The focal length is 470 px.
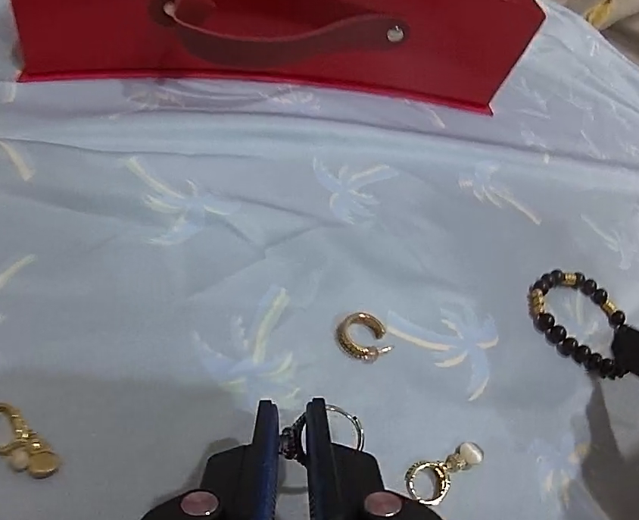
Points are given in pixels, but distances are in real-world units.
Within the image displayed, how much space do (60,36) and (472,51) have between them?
0.824 feet

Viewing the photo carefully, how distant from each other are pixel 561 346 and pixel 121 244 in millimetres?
195

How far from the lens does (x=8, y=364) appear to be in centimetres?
12.7

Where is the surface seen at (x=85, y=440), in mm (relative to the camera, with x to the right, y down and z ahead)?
(-71, 54, 120)

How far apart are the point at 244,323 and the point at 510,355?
4.33 inches

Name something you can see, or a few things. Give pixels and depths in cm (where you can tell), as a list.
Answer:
- pale blue palm-print sheet [64,225]: 16.6 cm
- gold C-hoop earring [360,339]
- gold pearl-drop earring [431,475]: 14.1 cm
- red open-top box [261,20]: 23.7 cm

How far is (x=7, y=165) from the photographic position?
0.562 ft

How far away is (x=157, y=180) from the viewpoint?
0.626 feet

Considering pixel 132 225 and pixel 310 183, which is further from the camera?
pixel 310 183

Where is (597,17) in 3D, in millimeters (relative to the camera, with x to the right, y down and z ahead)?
(406, -357, 521)

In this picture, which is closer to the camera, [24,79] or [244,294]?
[244,294]

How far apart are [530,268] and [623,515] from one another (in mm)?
129

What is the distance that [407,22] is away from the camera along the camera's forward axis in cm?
24.8

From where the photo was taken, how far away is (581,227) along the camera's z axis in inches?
10.21

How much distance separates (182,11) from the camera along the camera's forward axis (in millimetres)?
201

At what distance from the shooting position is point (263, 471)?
3.18 inches

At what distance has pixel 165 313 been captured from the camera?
15.6 centimetres

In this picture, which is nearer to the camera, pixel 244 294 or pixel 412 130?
pixel 244 294
